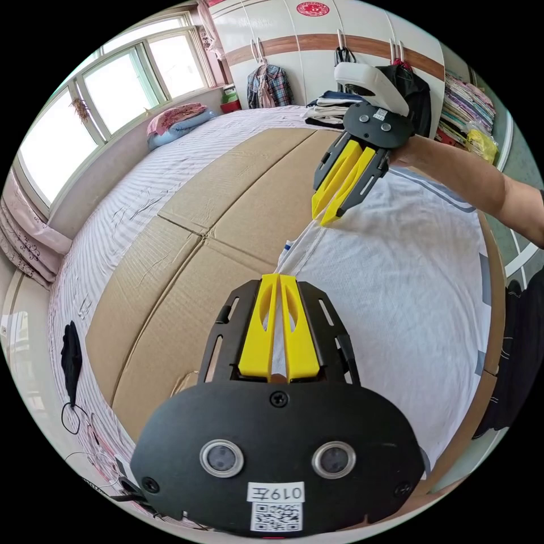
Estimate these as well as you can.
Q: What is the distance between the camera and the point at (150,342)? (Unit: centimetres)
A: 26.9
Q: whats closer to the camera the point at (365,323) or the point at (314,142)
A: point at (365,323)
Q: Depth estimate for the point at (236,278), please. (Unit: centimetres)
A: 29.9
